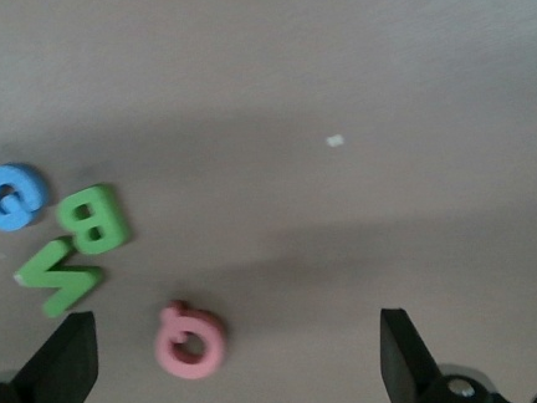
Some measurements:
Query: Would the gripper be described as being to the right of the small pink letter located at 183,321? True or false?
Result: True.
Query: Does the green letter located at 88,213 have to move left or right to be centred horizontally in the picture?
Result: Right.
Query: gripper goes 4 centimetres forward, fingertips past the green letter located at 88,213? True or false?
Result: False.
Query: Hey, in this wrist-cam shot, is the green letter located at 88,213 down or up from the small pink letter located at 183,321?
Result: Up.
Query: Hey, if I nudge the gripper 10 centimetres forward, are the fingertips going to end up past the small pink letter located at 183,321? True or false?
Result: True.
